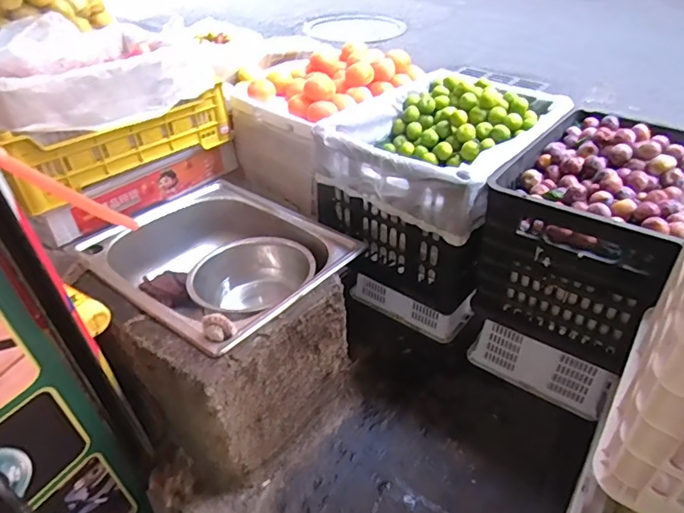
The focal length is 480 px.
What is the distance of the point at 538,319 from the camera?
2.811ft

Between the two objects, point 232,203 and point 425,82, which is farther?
point 425,82

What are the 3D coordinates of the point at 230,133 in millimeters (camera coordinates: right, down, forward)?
(-272, -303, 1223)

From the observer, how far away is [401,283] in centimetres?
101.4

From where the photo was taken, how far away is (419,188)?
84.9 centimetres

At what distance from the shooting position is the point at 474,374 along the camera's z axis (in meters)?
1.022

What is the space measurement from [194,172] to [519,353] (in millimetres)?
870

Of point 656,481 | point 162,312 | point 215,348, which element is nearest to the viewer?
point 656,481

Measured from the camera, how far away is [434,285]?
0.943 metres

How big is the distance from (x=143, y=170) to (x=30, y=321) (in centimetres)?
52.9

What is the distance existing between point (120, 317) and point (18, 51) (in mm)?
612

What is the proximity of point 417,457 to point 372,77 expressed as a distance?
859 millimetres

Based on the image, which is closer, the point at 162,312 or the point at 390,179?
the point at 162,312

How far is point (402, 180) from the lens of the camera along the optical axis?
87.3 centimetres

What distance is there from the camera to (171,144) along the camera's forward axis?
1.094m

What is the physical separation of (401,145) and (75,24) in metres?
0.769

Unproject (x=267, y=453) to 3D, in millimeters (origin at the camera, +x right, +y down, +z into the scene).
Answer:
(-128, 344, 834)

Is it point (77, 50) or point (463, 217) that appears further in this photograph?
point (77, 50)

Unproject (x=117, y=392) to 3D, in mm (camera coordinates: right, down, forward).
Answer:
(-352, 215, 774)

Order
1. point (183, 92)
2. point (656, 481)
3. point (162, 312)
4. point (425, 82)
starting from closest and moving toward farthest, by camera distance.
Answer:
point (656, 481) < point (162, 312) < point (183, 92) < point (425, 82)

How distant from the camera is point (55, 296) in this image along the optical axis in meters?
0.635

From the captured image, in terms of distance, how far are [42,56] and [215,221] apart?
467 millimetres

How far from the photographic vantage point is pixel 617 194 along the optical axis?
2.626ft
